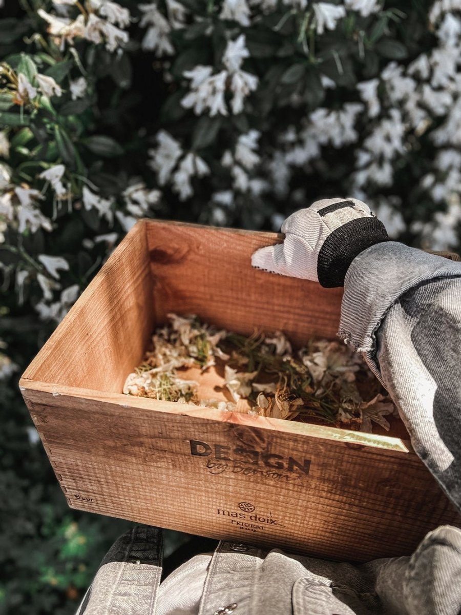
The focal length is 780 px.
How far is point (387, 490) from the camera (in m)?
0.708
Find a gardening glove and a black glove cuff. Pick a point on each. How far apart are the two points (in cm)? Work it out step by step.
Gardening glove: pixel (322, 242), depth ≈ 79.0 cm
Black glove cuff: pixel (347, 248), depth ≈ 78.1 cm
Difference across the image ≈ 2.4 cm
Depth difference = 79.0 - 78.1 = 0.9 cm
Total distance = √(difference across the image² + depth difference²) = √(2.4² + 0.9²) = 2.6 cm
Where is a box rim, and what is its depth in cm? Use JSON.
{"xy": [225, 417], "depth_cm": 69.4}
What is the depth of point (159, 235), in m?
0.919
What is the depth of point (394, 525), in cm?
73.5
